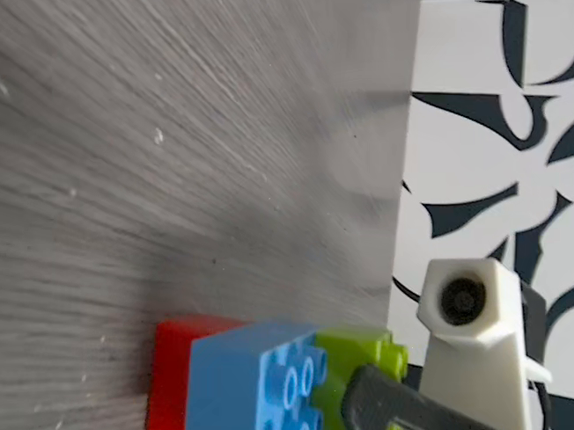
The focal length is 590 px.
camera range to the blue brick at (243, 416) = 142 millimeters.
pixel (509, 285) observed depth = 259 millimeters.
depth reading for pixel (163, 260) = 170 millimeters.
